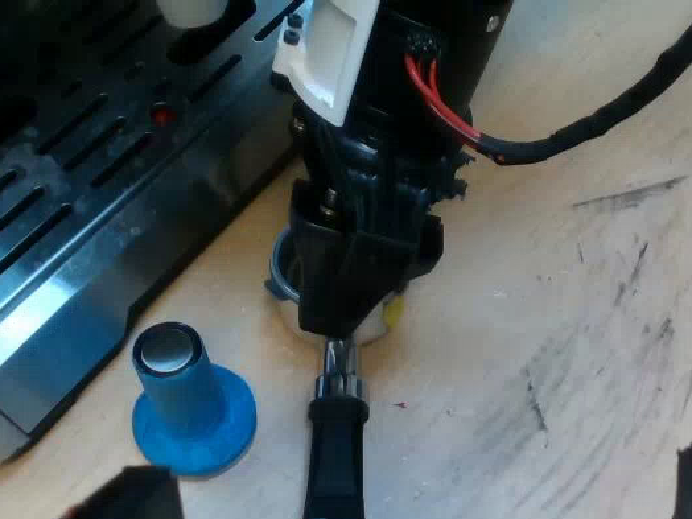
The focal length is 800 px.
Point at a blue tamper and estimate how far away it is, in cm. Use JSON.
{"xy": [189, 396], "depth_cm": 29.8}
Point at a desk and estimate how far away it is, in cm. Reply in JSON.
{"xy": [610, 264], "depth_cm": 40.4}
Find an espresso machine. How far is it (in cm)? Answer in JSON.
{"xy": [81, 197], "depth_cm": 33.4}
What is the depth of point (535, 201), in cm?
42.0
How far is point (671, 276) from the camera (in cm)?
40.3
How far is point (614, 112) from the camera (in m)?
0.235
